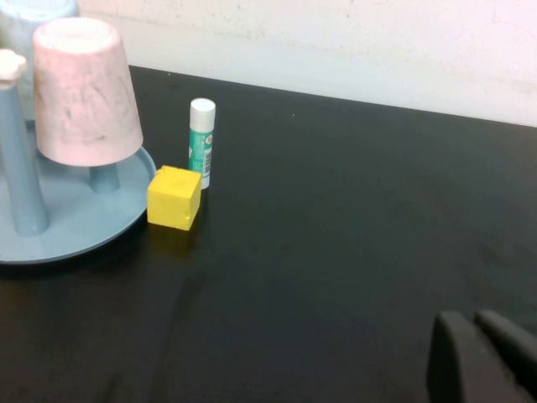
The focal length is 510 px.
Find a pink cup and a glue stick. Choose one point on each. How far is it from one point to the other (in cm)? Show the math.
Pink cup: at (86, 111), depth: about 31.6 cm
Glue stick: at (202, 107), depth: about 38.3 cm
Gap in the image plane: about 6.6 cm
Depth gap = 38.3 - 31.6 = 6.7 cm
Distance = sqrt(gap in the image plane^2 + depth gap^2) = sqrt(6.6^2 + 6.7^2) = 9.4 cm
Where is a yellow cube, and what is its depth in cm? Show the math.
Location: (174, 192)
Edges: (167, 225), (179, 169)
Size in pixels = sqrt((179 - 167)^2 + (225 - 169)^2) = 57 px
Actual size: about 4.4 cm
Distance from the camera = focal length * actual size / size in pixels = 510 * 4.4 / 57 = 39.4 cm
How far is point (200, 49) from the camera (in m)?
0.547
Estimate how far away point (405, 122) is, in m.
0.553
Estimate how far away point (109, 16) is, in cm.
52.3
